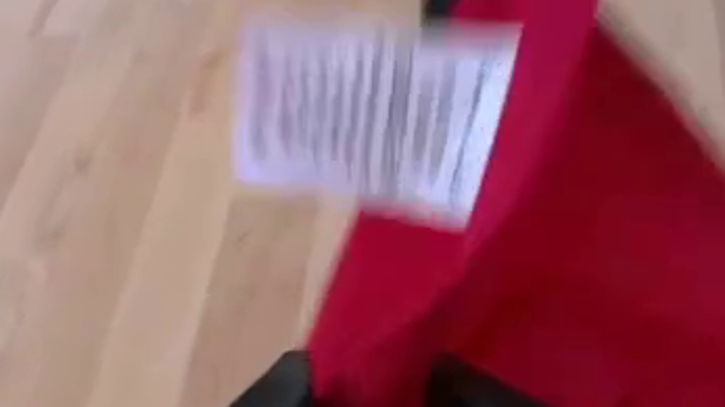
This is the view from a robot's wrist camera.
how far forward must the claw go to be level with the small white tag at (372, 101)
1.9 centimeters
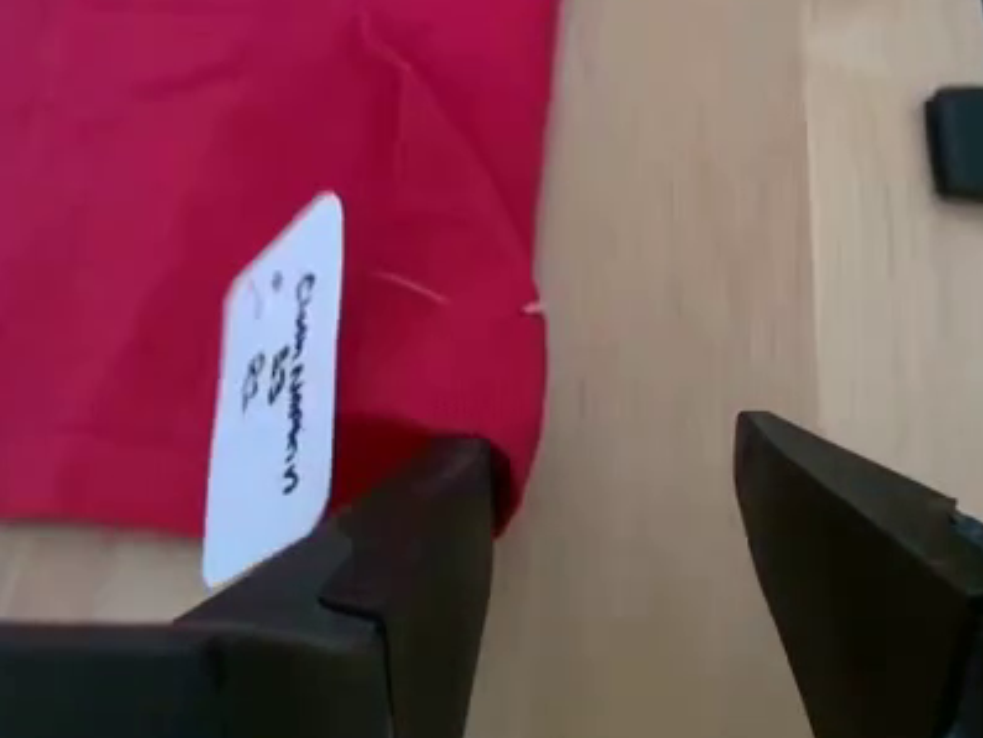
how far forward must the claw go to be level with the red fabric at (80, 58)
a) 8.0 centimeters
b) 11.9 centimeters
a
